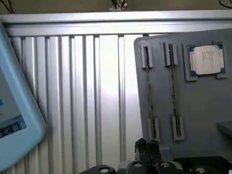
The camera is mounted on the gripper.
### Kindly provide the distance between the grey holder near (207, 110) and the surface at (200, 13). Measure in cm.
approx. 15.2 cm

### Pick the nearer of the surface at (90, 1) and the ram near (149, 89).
the ram near (149, 89)

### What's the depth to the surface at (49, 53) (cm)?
approx. 34.3 cm

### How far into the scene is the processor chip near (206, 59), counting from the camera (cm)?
approx. 29.0 cm

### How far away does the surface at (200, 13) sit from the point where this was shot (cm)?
approx. 31.2 cm

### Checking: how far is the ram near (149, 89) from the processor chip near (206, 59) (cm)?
approx. 9.5 cm

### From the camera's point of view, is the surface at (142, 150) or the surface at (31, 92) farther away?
the surface at (31, 92)

